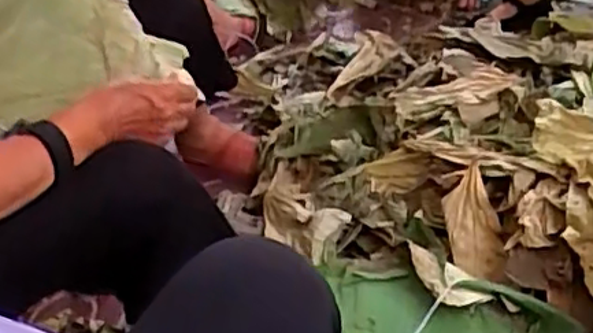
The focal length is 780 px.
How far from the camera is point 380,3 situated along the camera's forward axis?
2011 mm

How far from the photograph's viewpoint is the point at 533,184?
1.12 meters

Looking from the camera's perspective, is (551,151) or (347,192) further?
(347,192)

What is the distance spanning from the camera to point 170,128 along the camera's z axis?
873mm

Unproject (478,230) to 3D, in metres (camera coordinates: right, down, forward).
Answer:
(0.271, 0.096, 1.145)

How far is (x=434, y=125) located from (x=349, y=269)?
0.32m

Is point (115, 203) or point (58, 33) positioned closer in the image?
point (115, 203)

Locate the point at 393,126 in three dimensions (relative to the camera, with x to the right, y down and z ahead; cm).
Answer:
(16.8, -6.8, 133.3)

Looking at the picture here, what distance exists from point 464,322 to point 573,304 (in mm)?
155

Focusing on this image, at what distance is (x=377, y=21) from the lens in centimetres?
202.3

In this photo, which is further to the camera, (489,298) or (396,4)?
(396,4)

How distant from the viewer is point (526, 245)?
1.07 metres

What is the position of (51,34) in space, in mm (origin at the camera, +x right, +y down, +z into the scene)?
(-288, -156, 953)

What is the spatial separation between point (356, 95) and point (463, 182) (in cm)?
49.3

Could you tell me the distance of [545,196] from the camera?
3.586 feet

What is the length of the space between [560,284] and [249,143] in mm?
683

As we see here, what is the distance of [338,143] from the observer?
130.9cm

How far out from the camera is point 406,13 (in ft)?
6.51

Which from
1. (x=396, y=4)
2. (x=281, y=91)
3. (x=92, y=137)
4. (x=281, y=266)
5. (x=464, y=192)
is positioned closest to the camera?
(x=281, y=266)

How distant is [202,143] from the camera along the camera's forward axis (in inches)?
57.93

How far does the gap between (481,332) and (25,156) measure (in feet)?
2.07

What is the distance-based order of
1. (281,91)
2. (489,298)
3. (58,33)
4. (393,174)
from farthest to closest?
(281,91) > (393,174) > (489,298) > (58,33)

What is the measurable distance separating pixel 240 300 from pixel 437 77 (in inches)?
36.00
